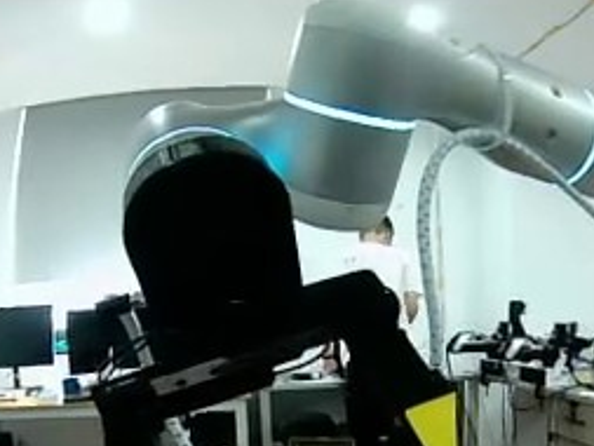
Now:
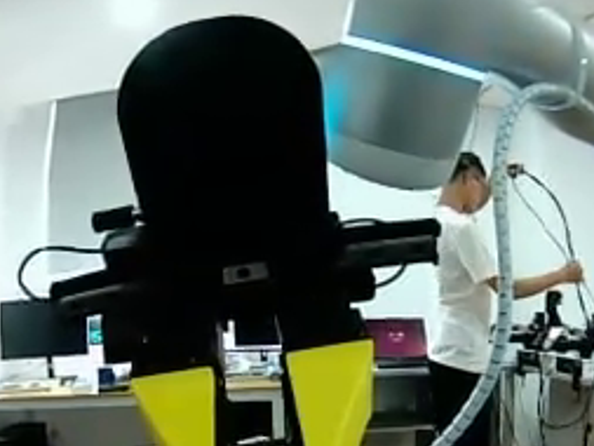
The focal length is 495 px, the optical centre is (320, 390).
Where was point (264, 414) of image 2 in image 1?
[228, 422]
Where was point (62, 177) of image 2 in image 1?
[30, 184]
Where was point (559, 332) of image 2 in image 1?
[523, 341]
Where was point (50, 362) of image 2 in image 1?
[16, 372]
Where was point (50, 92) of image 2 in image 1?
[20, 99]
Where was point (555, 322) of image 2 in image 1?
[518, 332]
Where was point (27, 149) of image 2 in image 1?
out of view
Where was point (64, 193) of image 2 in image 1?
[32, 200]
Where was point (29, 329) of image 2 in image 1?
out of view
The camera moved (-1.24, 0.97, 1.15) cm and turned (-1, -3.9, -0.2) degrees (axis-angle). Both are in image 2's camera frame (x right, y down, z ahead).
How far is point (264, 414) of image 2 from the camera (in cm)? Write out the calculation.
Match in image 1: (228, 422)
Lens distortion: small
Without the rotation = (228, 422) rotated by (1, 3.9, 0.2) degrees = (262, 413)
Parallax in x = 262 - 264 = -2 px, too small to triangulate
Depth ~ 219.5 cm
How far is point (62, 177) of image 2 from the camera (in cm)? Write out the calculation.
Match in image 1: (30, 184)
Lens distortion: too large to triangulate
Depth ~ 263.6 cm
